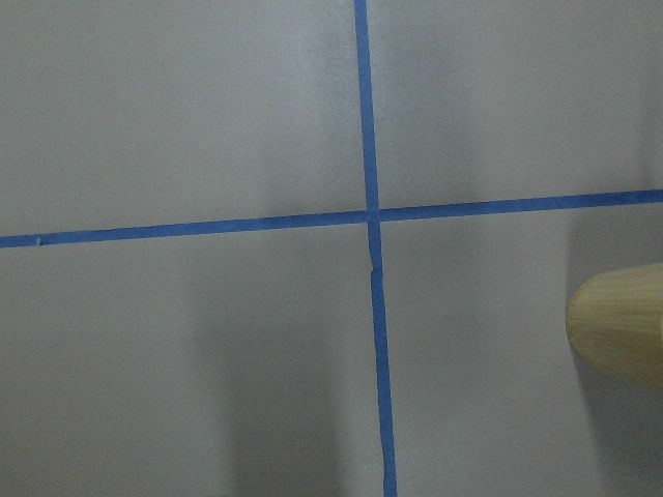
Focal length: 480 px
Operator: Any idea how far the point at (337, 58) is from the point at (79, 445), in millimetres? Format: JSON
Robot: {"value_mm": 388}
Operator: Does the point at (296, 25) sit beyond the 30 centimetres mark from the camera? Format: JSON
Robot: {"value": true}
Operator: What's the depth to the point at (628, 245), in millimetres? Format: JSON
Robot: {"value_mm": 369}
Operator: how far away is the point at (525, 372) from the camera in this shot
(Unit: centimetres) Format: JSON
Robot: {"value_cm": 36.8}
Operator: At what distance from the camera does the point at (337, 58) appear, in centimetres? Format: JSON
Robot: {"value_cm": 40.5}
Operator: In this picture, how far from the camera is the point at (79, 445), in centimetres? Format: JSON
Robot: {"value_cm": 39.5}
